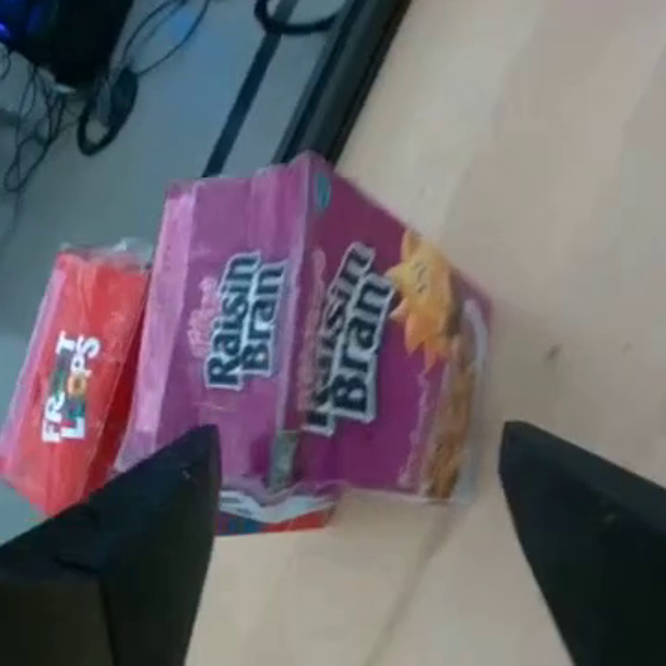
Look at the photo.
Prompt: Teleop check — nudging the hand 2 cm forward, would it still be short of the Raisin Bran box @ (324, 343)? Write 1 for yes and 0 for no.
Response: 1

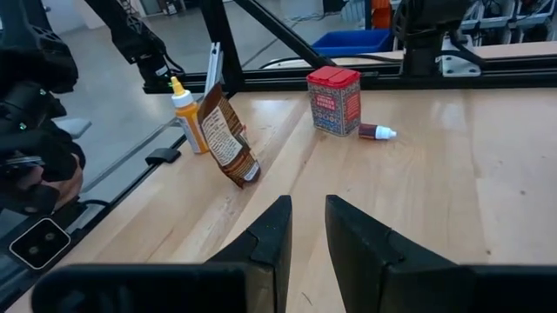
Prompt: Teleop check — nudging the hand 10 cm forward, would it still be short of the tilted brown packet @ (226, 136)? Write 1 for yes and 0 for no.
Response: 1

